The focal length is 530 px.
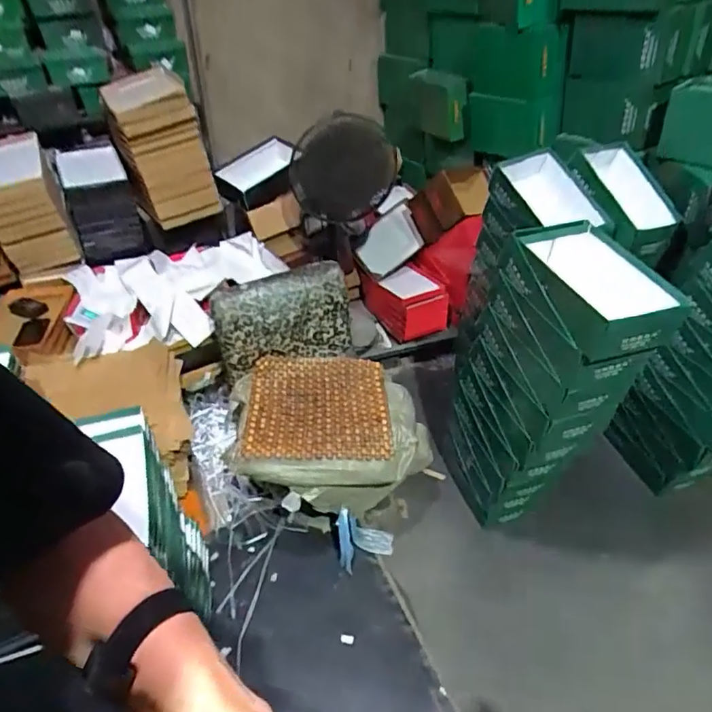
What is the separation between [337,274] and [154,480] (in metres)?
0.814

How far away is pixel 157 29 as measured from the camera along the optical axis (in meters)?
1.820

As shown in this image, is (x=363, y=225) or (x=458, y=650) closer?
(x=458, y=650)

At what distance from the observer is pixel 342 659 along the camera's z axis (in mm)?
1468

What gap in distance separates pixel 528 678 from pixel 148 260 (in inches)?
68.41

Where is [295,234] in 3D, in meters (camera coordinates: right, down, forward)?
(-0.239, -0.481, 2.110)

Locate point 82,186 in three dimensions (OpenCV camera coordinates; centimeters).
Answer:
(-98.2, -60.9, 190.9)

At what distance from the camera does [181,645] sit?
0.350m

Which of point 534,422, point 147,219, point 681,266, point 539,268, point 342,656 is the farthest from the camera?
point 147,219

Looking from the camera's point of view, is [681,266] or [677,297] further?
[681,266]

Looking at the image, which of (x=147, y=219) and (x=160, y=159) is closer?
(x=160, y=159)

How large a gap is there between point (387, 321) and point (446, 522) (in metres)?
0.919

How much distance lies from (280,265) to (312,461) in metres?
0.805

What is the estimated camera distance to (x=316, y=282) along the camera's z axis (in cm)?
167.1

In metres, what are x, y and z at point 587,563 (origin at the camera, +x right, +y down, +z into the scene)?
(0.669, 0.600, 1.538)

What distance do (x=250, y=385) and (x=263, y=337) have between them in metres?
0.168

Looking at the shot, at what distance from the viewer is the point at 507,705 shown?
1.332 m

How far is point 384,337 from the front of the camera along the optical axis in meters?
2.457

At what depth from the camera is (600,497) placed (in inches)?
76.68

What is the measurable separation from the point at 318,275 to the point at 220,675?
1392 mm

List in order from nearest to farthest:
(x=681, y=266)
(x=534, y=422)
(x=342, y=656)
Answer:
(x=534, y=422) < (x=342, y=656) < (x=681, y=266)

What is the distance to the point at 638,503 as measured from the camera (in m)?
1.885

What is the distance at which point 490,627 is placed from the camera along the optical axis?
57.32 inches
